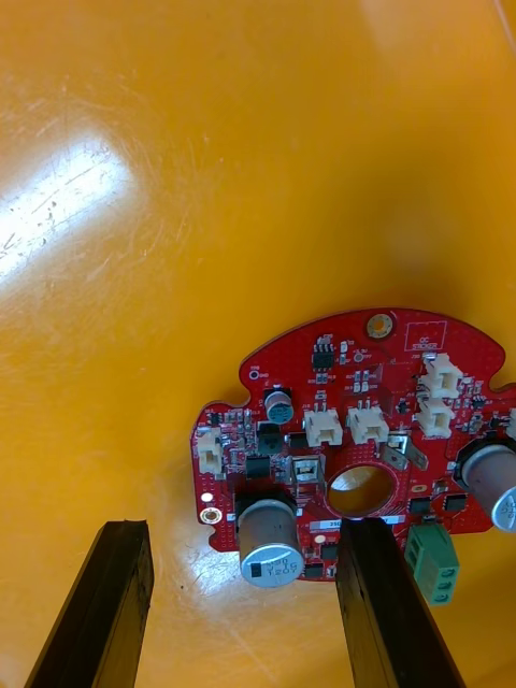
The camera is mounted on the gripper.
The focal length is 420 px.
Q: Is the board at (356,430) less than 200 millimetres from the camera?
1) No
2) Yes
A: 2
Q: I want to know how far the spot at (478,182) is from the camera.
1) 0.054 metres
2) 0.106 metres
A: 2
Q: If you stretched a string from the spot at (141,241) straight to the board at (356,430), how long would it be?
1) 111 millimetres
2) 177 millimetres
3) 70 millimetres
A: 3
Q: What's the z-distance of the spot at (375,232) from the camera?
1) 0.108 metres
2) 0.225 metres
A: 1
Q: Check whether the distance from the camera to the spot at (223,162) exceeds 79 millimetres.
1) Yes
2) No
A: 1
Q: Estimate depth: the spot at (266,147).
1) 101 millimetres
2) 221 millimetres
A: 1
